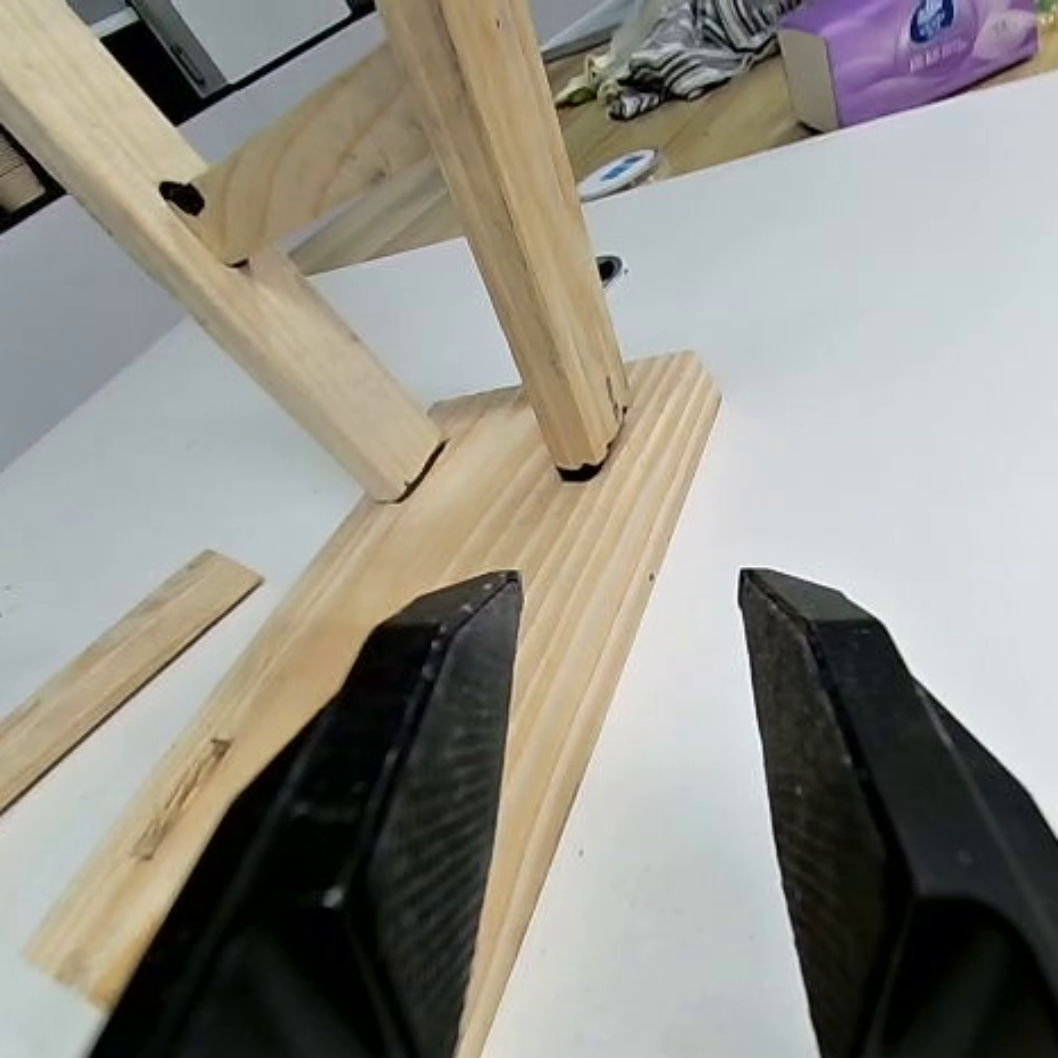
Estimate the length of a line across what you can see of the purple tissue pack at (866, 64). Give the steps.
Actual size ≈ 13.2 cm
Opposite edges: (786, 64), (1011, 64)
Size in the image = 1011 − 786 = 225 px
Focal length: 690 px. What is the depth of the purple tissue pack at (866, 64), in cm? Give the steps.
Distance from the camera = focal length × actual size ÷ size in the image = 690 × 13.2 ÷ 225 = 40.5 cm
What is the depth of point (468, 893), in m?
0.074
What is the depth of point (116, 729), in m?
0.285
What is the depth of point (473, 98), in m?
0.161
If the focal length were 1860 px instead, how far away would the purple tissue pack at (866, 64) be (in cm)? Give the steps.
Distance from the camera = focal length × actual size ÷ size in the image = 1860 × 13.2 ÷ 225 = 109.1 cm
